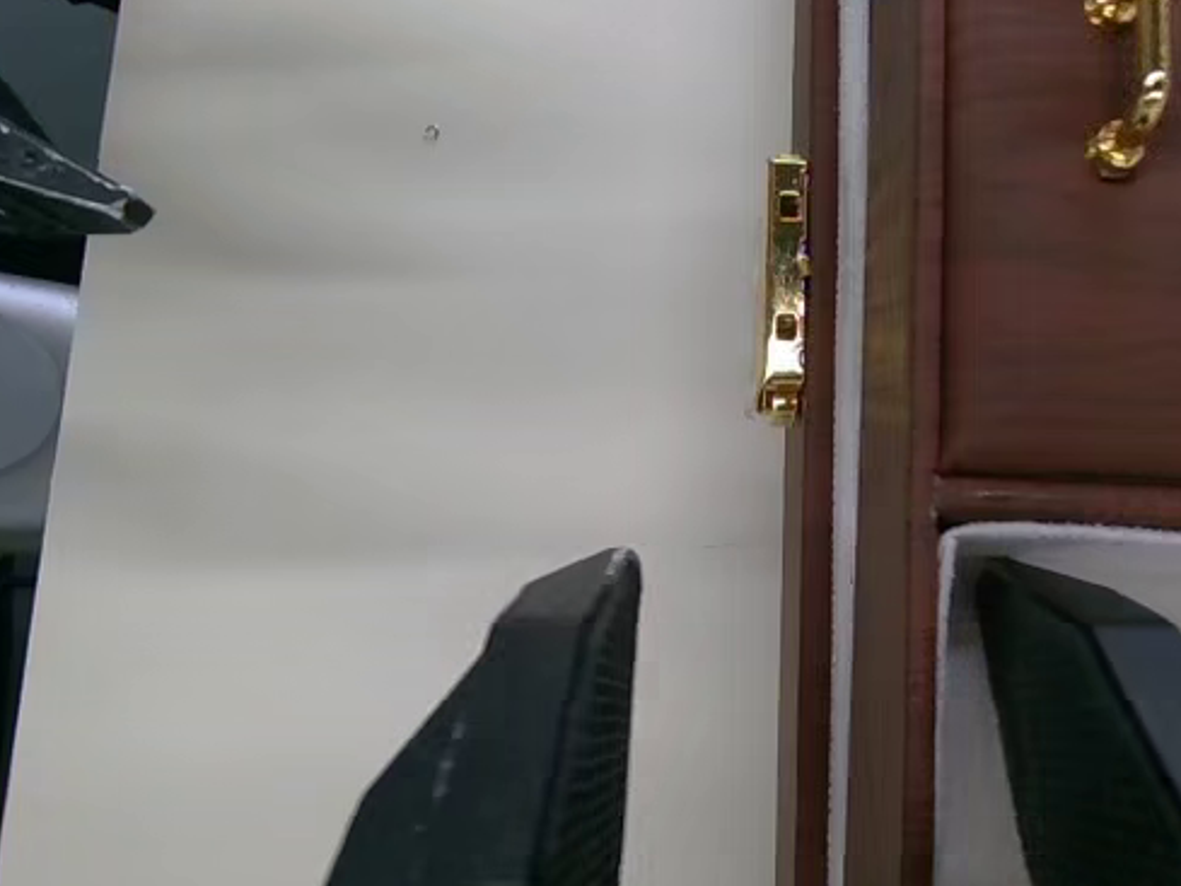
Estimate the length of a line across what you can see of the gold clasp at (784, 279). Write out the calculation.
Real size ≈ 3.2 cm
Edges: (778, 423), (790, 156)
Size in pixels = √((790 − 778)² + (423 − 156)²) = 267 px
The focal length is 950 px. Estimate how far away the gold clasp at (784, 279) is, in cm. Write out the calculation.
Depth = focal length × real size / size in pixels = 950 × 3.2 / 267 = 11.4 cm
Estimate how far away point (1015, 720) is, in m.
0.085
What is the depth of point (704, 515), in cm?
17.3
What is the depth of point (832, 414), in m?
0.107
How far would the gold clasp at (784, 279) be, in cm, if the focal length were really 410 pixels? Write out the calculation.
Depth = focal length × real size / size in pixels = 410 × 3.2 / 267 = 4.9 cm
